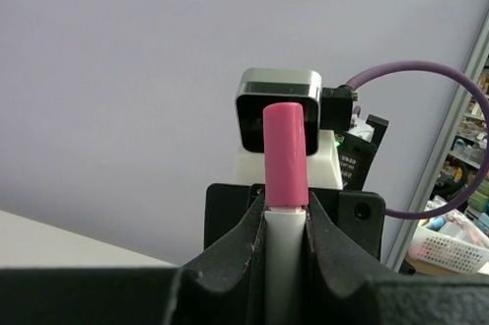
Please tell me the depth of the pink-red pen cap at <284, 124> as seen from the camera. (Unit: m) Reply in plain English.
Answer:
The depth of the pink-red pen cap at <284, 124> is 0.11 m.
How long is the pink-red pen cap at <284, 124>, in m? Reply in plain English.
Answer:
The actual length of the pink-red pen cap at <284, 124> is close to 0.03 m.
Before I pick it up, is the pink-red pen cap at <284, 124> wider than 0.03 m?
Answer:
no
